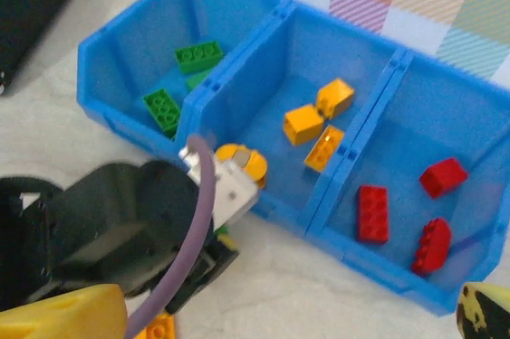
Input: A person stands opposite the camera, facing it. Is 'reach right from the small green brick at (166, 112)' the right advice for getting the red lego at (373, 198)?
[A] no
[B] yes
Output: [A]
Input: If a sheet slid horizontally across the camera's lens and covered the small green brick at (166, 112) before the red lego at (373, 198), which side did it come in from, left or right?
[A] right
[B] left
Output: [B]
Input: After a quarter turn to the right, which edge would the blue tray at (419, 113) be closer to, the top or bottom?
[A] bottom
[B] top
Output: [A]
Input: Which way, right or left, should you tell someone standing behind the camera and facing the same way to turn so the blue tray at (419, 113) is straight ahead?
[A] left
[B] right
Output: [B]
